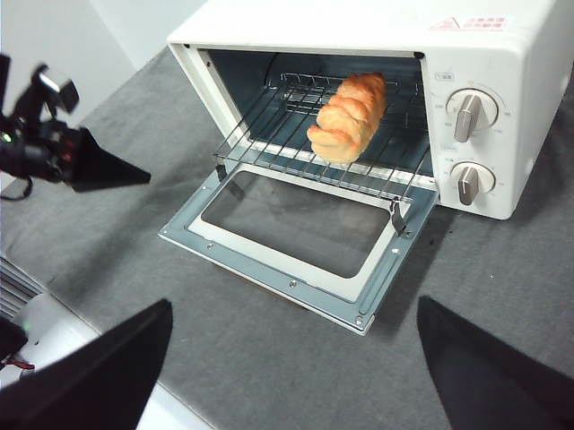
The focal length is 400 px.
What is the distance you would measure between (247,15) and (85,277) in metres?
0.398

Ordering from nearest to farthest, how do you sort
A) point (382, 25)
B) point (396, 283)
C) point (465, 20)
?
point (465, 20), point (382, 25), point (396, 283)

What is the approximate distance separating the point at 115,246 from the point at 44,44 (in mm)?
1144

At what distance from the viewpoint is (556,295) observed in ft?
1.135

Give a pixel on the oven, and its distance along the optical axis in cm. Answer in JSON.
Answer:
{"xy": [502, 107], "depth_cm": 28.4}

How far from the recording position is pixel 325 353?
0.380m

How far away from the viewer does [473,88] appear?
0.939 feet

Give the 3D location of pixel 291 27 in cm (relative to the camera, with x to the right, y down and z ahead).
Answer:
(-0.3, -16.8, 36.5)

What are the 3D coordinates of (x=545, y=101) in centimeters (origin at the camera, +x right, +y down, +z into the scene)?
(21.5, -9.6, 34.8)

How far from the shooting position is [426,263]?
404 millimetres

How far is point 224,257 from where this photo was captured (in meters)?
0.441

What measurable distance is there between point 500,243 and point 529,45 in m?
0.198

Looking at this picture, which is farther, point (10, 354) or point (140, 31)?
point (140, 31)

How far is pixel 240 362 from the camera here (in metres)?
0.402

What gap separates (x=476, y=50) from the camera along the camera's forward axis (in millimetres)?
264

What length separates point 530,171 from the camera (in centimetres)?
38.6

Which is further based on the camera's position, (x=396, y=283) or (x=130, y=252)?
(x=130, y=252)

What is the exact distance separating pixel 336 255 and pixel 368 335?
97mm
